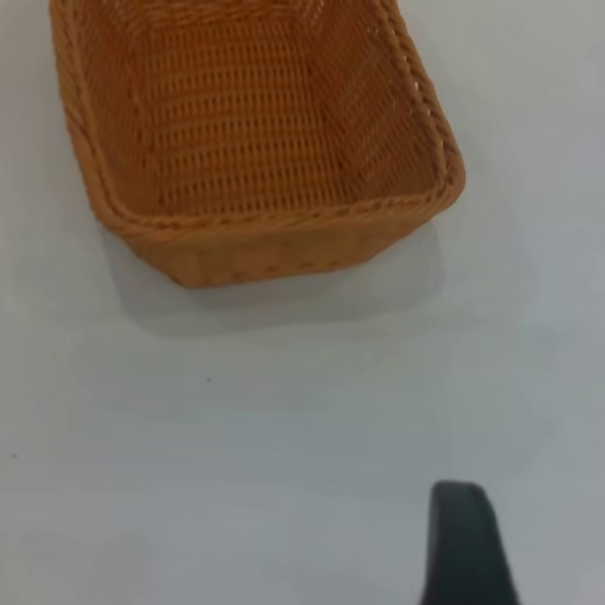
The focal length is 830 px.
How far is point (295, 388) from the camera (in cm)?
47.7
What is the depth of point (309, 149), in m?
0.557
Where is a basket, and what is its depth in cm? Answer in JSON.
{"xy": [258, 139], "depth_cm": 55.5}
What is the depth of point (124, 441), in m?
0.451
